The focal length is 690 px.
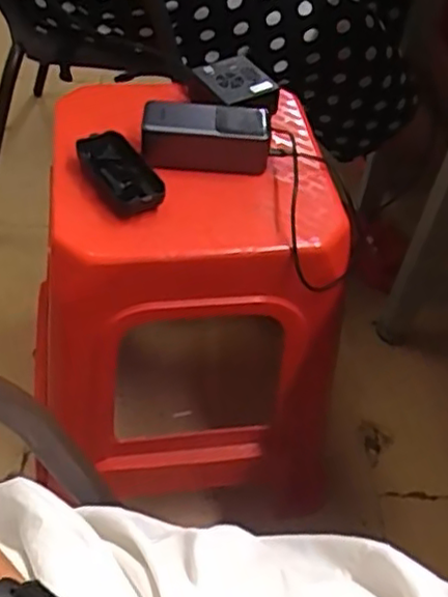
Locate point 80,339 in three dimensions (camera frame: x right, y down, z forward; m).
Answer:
(-0.148, 0.042, 0.711)

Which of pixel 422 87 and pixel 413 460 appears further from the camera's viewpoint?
pixel 422 87

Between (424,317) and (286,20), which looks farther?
(424,317)

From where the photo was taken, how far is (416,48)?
3.741ft

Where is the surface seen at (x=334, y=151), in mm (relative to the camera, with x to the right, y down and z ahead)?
(193, -256, 1189)

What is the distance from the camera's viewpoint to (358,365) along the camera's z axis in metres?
1.219

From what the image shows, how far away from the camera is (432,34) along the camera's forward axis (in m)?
1.117

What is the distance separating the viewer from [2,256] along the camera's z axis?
134.7cm

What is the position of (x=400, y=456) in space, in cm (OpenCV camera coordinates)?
(26.7, 23.7, 108.2)

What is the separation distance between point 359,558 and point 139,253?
33.5 centimetres

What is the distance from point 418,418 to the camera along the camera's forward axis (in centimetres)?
112.3

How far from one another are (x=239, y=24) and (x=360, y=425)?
25.33 inches

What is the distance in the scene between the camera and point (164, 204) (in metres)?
0.676

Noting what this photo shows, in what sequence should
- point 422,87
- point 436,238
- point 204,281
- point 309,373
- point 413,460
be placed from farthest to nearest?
point 436,238 > point 422,87 > point 413,460 > point 309,373 > point 204,281

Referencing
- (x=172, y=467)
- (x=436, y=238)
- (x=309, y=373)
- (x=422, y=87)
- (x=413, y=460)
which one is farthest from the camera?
(x=436, y=238)

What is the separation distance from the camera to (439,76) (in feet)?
3.907

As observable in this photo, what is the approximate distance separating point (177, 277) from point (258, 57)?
1.653 feet

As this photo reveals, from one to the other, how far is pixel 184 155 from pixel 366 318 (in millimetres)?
678

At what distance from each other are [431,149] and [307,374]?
71.7 centimetres

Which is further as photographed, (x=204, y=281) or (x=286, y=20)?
(x=286, y=20)

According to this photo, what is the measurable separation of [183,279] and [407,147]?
31.77 inches

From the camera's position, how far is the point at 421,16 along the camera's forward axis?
1.109 m

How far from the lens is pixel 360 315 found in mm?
1300
